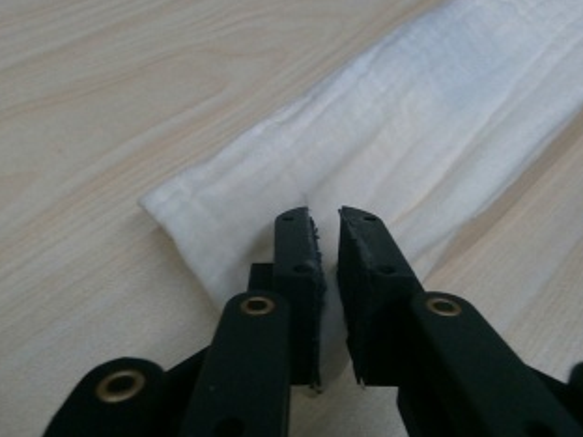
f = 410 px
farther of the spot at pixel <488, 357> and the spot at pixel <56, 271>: the spot at pixel <56, 271>
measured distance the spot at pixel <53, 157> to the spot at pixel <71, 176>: 11 millimeters
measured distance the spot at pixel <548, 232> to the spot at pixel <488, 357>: 93 millimeters
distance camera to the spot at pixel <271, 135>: 129 millimeters
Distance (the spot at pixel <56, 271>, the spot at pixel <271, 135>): 75 millimeters
